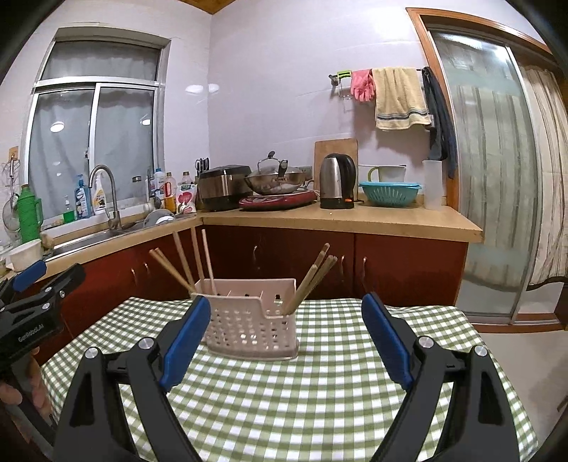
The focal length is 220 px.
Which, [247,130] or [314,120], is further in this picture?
[247,130]

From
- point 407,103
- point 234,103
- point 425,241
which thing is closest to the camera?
point 425,241

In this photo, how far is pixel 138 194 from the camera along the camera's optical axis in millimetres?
1300

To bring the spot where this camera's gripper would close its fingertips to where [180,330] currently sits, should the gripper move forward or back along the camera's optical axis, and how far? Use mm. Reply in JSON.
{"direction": "back", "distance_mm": 44}

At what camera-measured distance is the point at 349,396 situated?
26.6 cm

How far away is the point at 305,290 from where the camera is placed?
0.998 ft

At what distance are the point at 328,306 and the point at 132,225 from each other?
1.089m

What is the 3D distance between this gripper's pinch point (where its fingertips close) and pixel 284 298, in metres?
0.268

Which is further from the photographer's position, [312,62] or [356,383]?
[312,62]

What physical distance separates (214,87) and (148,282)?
163.5cm

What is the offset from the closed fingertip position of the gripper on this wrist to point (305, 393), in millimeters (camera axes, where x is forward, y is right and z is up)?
(156, 31, -206)

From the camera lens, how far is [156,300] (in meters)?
0.794

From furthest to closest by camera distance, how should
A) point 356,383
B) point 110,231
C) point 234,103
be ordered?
point 234,103, point 110,231, point 356,383

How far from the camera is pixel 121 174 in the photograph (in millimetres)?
1168

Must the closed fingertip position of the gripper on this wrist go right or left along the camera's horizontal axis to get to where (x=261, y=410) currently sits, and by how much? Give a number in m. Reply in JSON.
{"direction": "left", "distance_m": 0.038}

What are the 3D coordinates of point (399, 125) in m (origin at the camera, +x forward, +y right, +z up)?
(0.856, 0.557, 0.562)

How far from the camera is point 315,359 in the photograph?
0.361m

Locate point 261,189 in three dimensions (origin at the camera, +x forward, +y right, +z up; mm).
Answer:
(1017, -112, 242)

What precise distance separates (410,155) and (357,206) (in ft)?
1.443

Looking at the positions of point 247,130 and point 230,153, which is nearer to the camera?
point 247,130

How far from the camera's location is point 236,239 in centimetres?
91.9

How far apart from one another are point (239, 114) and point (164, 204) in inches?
33.43

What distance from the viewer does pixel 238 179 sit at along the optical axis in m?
1.119

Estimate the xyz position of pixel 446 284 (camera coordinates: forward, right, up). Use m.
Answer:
(0.528, 0.497, -0.134)

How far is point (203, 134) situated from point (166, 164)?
43.6 cm

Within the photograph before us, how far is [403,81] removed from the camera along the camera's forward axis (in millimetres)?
742

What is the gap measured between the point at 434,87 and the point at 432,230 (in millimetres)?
805
